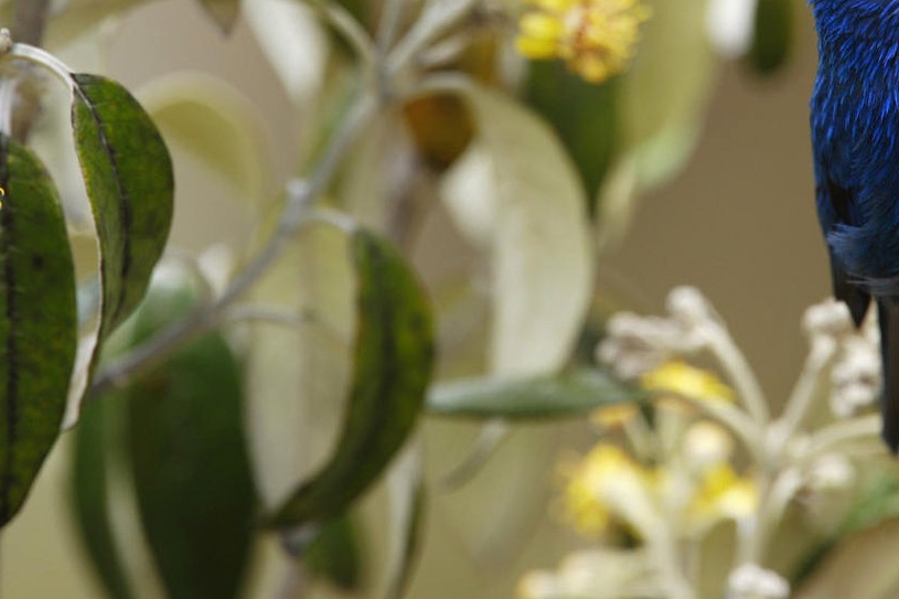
the green leaf at column 20, row 334 depth from viewpoint (cm) = 39.7
